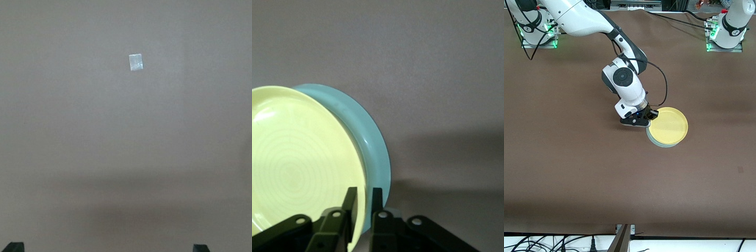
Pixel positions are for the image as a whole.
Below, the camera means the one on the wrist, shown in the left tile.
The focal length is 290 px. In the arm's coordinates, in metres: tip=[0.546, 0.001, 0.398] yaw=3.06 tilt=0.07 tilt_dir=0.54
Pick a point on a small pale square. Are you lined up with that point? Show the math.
Small pale square: pixel (136, 62)
Where the gripper would land: (133, 148)
Offset right in the image ≈ 0.008 m
Offset up in the image ≈ 0.163 m
Image right, in the arm's axes = (cos(yaw), sin(yaw)) = (cos(3.06), sin(3.06)) = (-0.997, 0.082)
Image up, in the arm's axes = (-sin(yaw), cos(yaw)) = (-0.082, -0.997)
Move = offset right × image right + offset up × image up = 0.008 × (-0.997, 0.082) + 0.163 × (-0.082, -0.997) = (-0.021, -0.162) m
Goal = tip + move = (0.546, 0.001) + (-0.021, -0.162) = (0.525, -0.161) m
Distance to move = √((-0.021)² + (-0.162)²) = 0.163 m
Lined up (within 0.02 m)? 0.163 ≥ 0.02, so no
